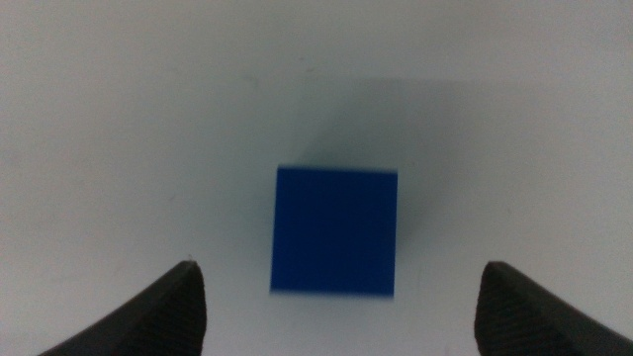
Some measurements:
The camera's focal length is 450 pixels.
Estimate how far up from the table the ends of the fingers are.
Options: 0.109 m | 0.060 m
0.109 m

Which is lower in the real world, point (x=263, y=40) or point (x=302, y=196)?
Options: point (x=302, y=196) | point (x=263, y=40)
point (x=263, y=40)

